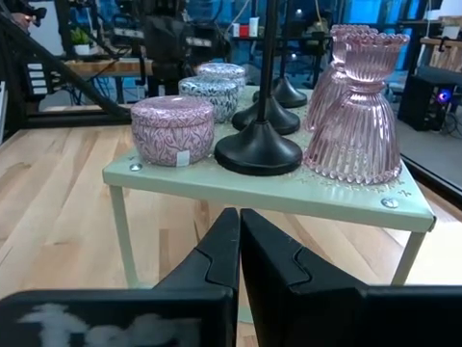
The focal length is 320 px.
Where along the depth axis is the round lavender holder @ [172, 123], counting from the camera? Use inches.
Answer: 8.4 in
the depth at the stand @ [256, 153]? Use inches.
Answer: 8.8 in
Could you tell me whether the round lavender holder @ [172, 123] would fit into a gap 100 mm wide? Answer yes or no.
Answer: Yes
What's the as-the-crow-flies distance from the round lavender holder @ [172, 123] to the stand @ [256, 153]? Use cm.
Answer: 6.2 cm
